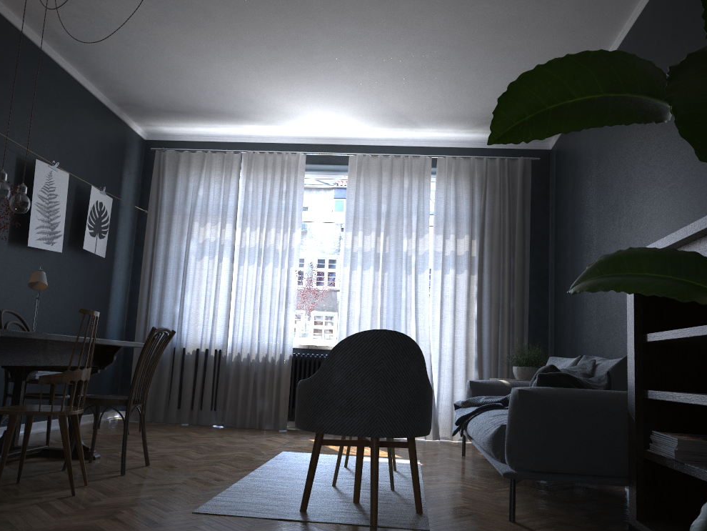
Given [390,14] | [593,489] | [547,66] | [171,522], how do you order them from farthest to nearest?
[390,14] > [593,489] > [171,522] > [547,66]

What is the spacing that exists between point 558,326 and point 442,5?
312 cm

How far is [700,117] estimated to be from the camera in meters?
0.68

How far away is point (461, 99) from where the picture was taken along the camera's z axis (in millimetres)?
5549

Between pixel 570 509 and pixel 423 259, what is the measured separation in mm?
3335

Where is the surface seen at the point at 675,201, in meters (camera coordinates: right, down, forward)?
(1.70, -0.34, 3.34)

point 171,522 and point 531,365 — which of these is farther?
point 531,365

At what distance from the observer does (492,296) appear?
6113 mm

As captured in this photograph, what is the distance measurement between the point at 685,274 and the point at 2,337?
9.87 feet

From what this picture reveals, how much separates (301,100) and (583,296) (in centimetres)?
298

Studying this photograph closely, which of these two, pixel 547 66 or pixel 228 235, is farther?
pixel 228 235

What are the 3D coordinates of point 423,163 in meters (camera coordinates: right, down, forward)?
(0.70, -1.02, 6.34)

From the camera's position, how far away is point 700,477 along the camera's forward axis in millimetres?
2096

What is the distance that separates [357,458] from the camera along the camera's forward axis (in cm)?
301

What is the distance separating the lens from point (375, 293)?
20.3 ft

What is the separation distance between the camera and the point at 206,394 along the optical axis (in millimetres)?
6167

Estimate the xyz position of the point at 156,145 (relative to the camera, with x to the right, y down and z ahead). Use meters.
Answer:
(-2.12, -1.29, 6.85)

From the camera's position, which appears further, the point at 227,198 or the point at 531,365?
the point at 227,198

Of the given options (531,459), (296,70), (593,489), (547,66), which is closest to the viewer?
(547,66)

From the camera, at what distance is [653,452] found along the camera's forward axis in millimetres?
2509

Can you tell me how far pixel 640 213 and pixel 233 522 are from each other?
2917 millimetres

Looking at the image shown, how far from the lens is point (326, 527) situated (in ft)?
8.36

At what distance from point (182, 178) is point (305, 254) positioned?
1.49 m
